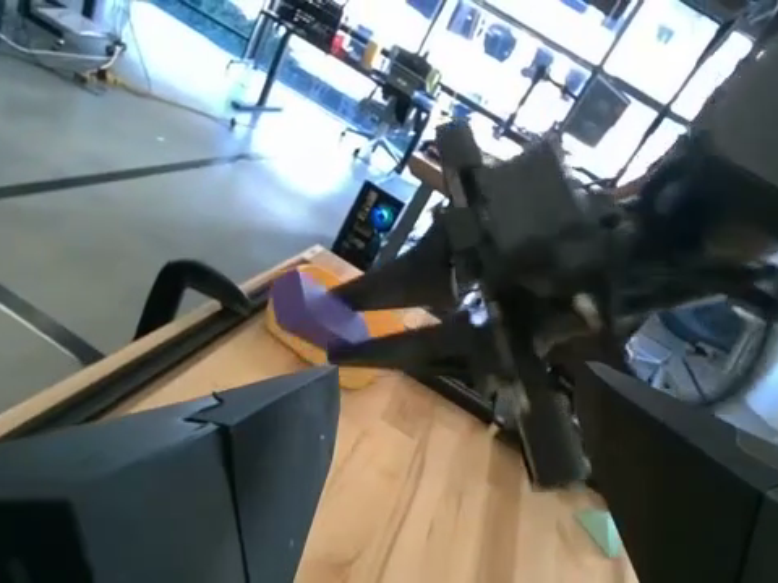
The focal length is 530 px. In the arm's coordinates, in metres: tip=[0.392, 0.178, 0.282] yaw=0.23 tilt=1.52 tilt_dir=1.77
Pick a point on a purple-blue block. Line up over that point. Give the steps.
Purple-blue block: at (315, 316)
Where the gripper would land: below the image
Error right in the image ≈ -0.027 m
Error up in the image ≈ 0.129 m
Image right, in the arm's axes = (cos(yaw), sin(yaw)) = (cos(0.23), sin(0.23)) = (0.974, 0.228)
Image up, in the arm's axes = (-sin(yaw), cos(yaw)) = (-0.228, 0.974)
Move = error right × image right + error up × image up = -0.027 × (0.974, 0.228) + 0.129 × (-0.228, 0.974) = (-0.056, 0.119) m
Goal = tip + move = (0.392, 0.178) + (-0.056, 0.119) = (0.336, 0.297) m
Length of the move = √((-0.056)² + 0.119²) = 0.132 m
Already lined up (within 0.02 m)? 0.132 ≥ 0.02, so no
